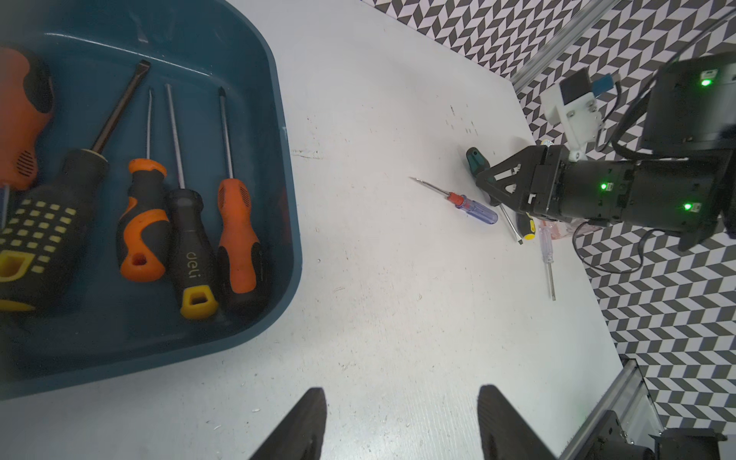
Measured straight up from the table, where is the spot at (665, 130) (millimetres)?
227
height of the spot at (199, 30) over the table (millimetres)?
47
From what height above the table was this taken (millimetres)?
238
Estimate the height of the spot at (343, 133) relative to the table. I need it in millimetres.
0
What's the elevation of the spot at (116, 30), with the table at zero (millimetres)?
26
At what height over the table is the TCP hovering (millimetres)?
147
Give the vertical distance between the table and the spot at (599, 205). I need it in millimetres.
166
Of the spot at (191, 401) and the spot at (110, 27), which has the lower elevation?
spot at (191, 401)
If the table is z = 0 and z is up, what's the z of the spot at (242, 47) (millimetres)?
54
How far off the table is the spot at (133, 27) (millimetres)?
31
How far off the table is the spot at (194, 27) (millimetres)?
47
